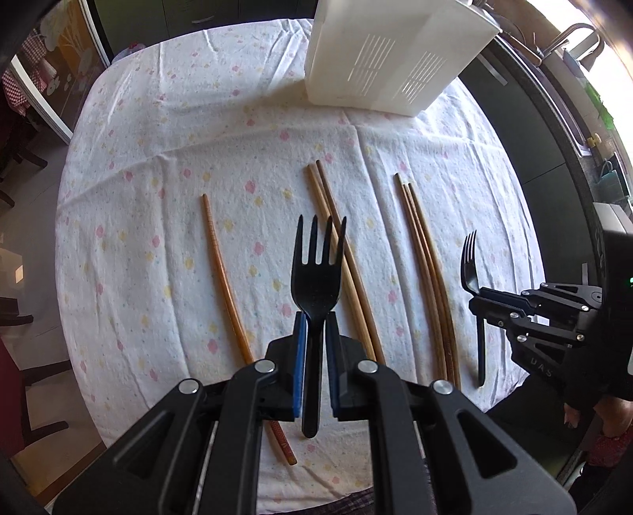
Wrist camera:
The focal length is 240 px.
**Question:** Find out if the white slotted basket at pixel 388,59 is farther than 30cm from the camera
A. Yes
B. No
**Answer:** B

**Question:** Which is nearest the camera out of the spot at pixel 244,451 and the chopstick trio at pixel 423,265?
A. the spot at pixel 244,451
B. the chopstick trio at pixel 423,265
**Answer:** A

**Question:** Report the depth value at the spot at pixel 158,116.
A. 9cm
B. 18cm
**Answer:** B

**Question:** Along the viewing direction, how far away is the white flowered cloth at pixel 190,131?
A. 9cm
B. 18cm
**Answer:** B

